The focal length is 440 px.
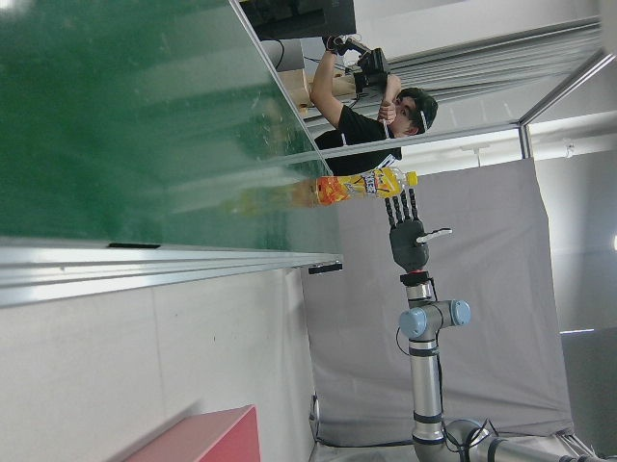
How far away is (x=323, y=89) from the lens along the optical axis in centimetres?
199.7

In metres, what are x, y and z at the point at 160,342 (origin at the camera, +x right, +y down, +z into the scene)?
(-0.209, 0.157, 0.623)

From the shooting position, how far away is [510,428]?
1620mm

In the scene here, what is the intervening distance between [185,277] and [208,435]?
15.21 inches

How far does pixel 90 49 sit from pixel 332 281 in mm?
1598

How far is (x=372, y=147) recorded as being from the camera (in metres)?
1.753

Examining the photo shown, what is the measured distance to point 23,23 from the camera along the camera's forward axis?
6.05 inches

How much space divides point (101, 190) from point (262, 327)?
38.73 inches

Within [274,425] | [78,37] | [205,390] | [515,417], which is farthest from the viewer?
[515,417]

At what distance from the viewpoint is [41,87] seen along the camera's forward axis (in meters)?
0.158

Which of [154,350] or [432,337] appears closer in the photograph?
[154,350]

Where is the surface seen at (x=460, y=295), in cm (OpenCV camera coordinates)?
(57.0, 24.4, 168.2)

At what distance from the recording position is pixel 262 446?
1.009m

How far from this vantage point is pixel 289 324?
1461 millimetres

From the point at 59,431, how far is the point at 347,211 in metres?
1.416

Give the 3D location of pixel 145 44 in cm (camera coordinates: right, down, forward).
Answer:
(-8.9, -10.0, 23.9)

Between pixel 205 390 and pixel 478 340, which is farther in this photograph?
pixel 478 340

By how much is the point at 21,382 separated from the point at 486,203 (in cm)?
161.5

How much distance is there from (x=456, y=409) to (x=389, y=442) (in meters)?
0.275

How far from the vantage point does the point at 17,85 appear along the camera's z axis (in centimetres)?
14.8

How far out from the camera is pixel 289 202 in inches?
26.08

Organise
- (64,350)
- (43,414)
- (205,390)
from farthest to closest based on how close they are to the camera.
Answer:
1. (205,390)
2. (64,350)
3. (43,414)

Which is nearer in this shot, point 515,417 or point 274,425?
point 274,425
